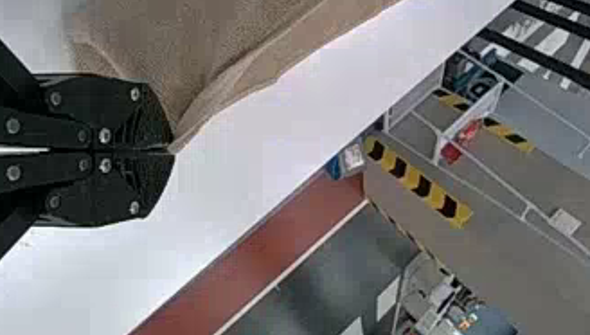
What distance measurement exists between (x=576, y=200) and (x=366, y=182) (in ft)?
4.349

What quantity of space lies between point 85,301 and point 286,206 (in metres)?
1.988

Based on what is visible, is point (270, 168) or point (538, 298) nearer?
point (270, 168)

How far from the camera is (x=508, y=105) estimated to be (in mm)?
2589

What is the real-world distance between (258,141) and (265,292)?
2783 millimetres

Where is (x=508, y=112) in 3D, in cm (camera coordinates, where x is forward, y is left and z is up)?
(255.7, -142.9, 36.7)

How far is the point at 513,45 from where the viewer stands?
2133mm

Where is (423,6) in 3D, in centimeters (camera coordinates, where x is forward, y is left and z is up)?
(57.1, -19.4, 24.3)

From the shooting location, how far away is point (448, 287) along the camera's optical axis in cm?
747.7

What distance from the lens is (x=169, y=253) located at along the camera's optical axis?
53.5 cm

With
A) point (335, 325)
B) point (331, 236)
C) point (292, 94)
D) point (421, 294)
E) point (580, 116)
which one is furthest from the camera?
point (421, 294)

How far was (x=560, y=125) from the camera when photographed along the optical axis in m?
2.428

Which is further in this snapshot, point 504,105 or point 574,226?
point 504,105

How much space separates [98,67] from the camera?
0.991 feet

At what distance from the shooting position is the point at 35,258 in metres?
0.395

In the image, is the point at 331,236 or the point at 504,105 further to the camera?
the point at 331,236

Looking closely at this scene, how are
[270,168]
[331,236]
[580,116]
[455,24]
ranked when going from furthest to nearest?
[331,236], [580,116], [455,24], [270,168]

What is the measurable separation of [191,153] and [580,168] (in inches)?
98.94

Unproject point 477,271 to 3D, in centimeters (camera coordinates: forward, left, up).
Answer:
(243.8, -114.2, -64.6)

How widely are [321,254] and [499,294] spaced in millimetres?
1428

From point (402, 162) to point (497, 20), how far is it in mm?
1402

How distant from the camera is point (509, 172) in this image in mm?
2295

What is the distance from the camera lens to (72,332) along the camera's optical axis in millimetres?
506
